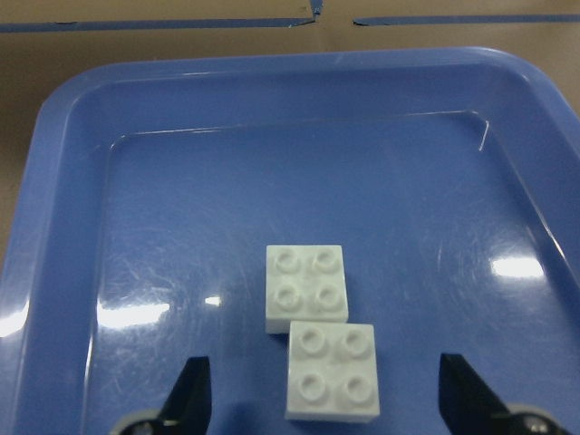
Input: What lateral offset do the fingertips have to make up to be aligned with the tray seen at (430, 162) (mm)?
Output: Right: 64 mm.
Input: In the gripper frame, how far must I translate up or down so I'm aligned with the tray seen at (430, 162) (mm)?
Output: Up: 79 mm.
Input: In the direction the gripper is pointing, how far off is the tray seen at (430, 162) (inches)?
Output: 3.2 in.
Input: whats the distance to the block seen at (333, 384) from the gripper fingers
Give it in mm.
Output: 12 mm.
